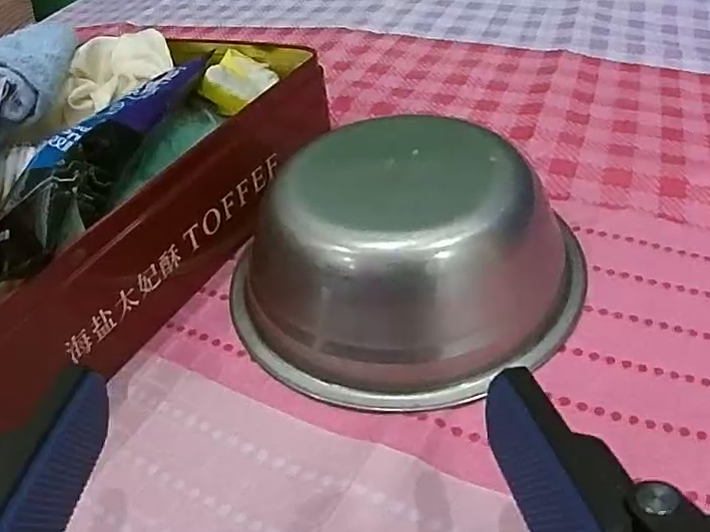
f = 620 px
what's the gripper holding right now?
nothing, it's empty

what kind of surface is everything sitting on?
it's all on a pink and white patterned cloth with checks and rows of dots.

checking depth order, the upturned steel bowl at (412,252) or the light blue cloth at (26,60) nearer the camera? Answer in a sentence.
The nearer one is the upturned steel bowl.

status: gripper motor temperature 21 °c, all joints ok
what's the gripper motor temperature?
the gripper motor is at 21 °c.

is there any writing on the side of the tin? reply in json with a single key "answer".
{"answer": "yes"}

